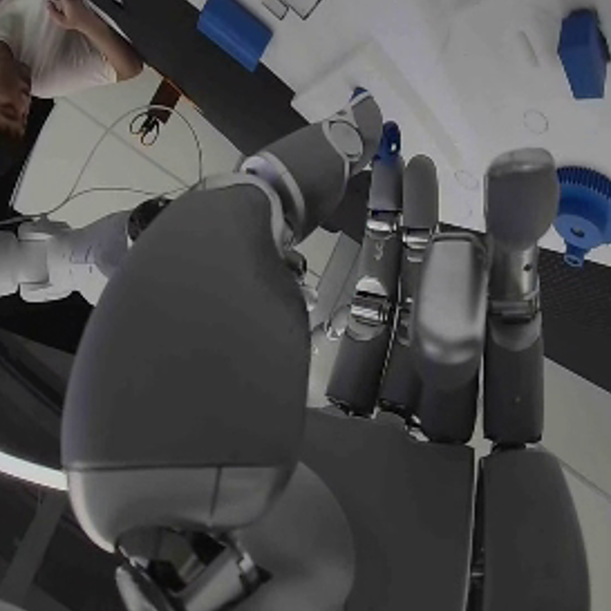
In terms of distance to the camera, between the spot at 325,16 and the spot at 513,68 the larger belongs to the spot at 325,16.
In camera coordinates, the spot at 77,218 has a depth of 1.138 metres.
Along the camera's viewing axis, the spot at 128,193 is 1.228 metres out.
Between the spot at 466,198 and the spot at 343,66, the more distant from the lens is the spot at 466,198.
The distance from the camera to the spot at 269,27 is 0.206 metres.
